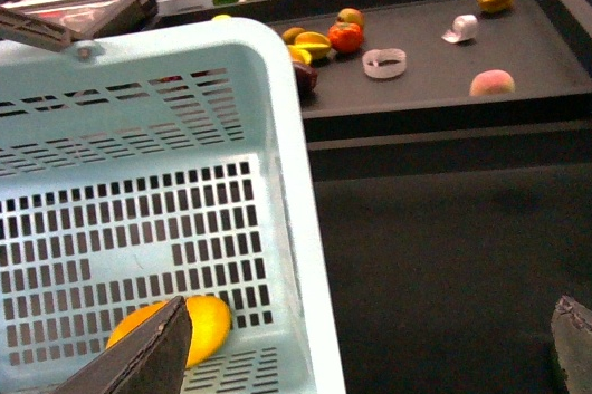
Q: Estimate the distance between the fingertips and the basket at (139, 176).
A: 41.7 cm
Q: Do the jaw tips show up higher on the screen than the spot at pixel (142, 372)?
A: yes
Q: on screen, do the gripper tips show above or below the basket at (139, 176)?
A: below
